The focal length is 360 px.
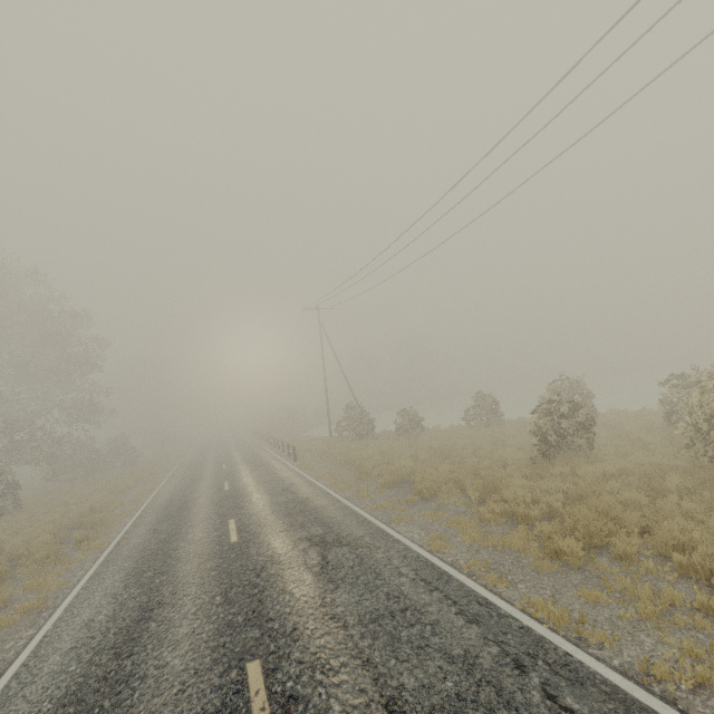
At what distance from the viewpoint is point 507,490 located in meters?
9.40

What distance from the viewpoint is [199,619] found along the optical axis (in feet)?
20.4

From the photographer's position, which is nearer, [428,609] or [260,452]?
[428,609]

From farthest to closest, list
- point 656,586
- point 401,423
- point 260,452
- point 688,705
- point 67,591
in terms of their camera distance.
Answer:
point 260,452 > point 401,423 > point 67,591 > point 656,586 > point 688,705

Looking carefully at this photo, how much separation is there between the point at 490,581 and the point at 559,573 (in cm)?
127

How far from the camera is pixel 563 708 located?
3.64m

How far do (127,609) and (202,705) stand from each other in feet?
12.7

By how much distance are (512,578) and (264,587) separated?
15.2ft

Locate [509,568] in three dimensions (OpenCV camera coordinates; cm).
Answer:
(288, 399, 675)

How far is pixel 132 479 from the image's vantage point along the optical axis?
2572cm

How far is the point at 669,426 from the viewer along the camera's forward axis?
1420 cm

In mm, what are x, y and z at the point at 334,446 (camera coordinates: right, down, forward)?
(-1615, 6340, 25203)

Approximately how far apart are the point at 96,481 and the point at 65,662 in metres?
27.6

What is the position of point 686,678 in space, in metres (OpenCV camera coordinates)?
(3.55, 3.46, 3.84)

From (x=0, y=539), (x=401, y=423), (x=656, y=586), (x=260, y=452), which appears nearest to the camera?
(x=656, y=586)

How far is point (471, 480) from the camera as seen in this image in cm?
1173

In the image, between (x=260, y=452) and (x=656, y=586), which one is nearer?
(x=656, y=586)

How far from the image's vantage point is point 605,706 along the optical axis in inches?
142

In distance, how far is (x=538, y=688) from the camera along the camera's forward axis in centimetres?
391

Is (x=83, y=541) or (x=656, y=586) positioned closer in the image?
(x=656, y=586)

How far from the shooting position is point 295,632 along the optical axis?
17.9 feet
